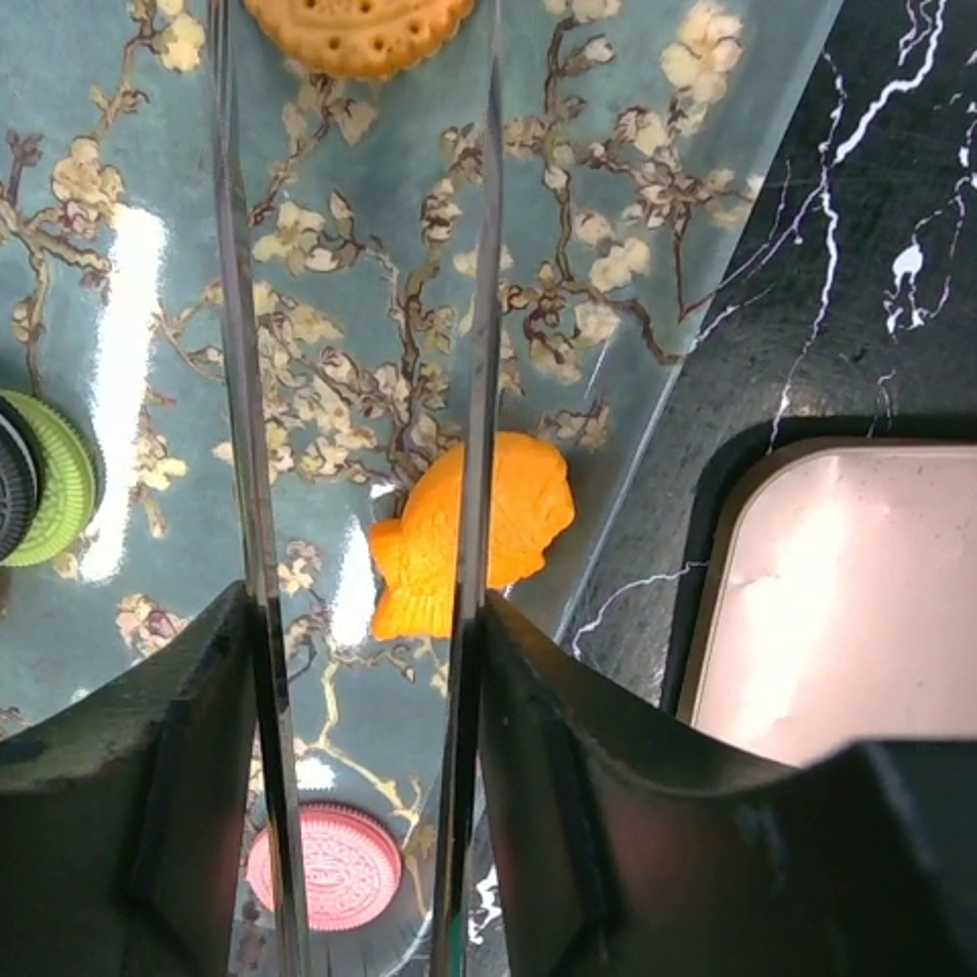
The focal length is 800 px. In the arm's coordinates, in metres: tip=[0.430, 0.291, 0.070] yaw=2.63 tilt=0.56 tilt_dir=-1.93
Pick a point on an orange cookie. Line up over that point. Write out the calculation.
Orange cookie: at (349, 39)
Spot straight below the gripper: (384, 527)
Error right in the image ≈ -0.005 m
Error up in the image ≈ 0.099 m
Image right, in the arm's axes = (cos(yaw), sin(yaw)) = (cos(2.63), sin(2.63)) = (-0.872, 0.490)
Image up, in the arm's axes = (-sin(yaw), cos(yaw)) = (-0.490, -0.872)
Move = error right × image right + error up × image up = -0.005 × (-0.872, 0.490) + 0.099 × (-0.490, -0.872) = (-0.044, -0.089) m
Goal = tip + move = (0.430, 0.291) + (-0.044, -0.089) = (0.386, 0.202) m
Length of the move = √((-0.044)² + (-0.089)²) = 0.099 m
Already lined up (within 0.02 m)? 0.099 ≥ 0.02, so no
